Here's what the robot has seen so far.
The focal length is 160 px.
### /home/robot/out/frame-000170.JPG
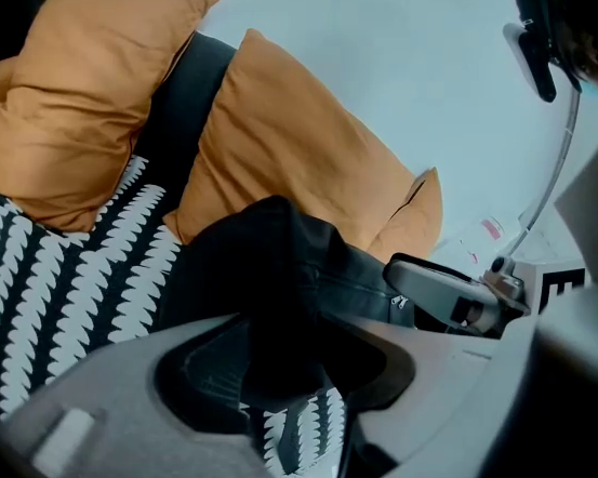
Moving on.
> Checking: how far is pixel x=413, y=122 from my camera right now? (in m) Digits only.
0.391
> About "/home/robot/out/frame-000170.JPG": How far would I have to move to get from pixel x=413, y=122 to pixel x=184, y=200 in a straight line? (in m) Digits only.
0.651
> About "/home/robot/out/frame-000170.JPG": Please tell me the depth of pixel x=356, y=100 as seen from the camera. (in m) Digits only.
0.335
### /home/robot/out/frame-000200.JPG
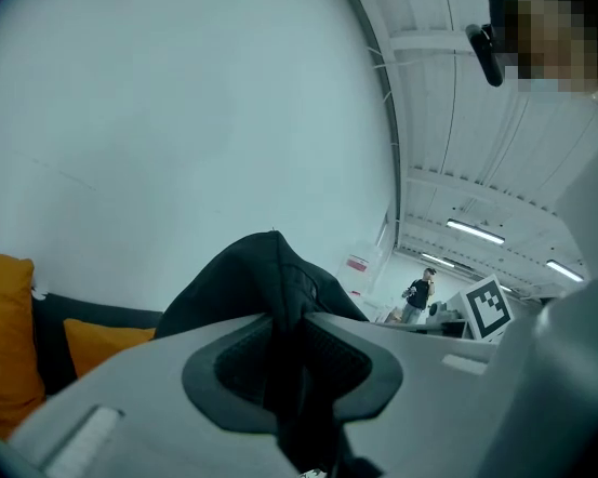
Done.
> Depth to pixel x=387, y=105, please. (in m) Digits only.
1.345
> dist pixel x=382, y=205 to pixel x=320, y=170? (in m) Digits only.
1.724
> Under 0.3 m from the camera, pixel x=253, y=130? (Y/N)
N
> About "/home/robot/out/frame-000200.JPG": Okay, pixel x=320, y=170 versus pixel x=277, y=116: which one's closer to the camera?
pixel x=277, y=116
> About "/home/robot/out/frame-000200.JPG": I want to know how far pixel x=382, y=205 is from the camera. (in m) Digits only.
2.181
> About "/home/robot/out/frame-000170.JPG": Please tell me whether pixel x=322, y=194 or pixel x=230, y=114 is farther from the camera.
pixel x=322, y=194
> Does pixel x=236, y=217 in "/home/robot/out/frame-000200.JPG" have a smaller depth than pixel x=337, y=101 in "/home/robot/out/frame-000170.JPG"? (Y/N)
N
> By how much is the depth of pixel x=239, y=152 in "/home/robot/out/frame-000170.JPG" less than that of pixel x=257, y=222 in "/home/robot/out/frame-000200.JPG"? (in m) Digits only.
0.415
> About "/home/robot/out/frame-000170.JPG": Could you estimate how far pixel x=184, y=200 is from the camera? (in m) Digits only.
0.221
